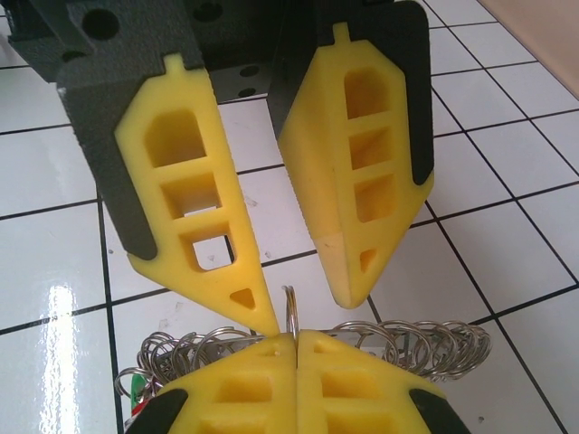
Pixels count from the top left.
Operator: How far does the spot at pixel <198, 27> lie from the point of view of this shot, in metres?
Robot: 0.087
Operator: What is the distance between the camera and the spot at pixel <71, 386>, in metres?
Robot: 0.241
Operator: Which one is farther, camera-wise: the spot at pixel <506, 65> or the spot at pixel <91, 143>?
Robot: spot at pixel <506, 65>
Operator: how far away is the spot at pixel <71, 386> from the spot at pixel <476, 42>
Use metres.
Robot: 0.634
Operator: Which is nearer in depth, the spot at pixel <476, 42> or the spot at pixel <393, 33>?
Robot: spot at pixel <393, 33>
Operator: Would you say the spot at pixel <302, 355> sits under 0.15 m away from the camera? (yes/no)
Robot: Yes
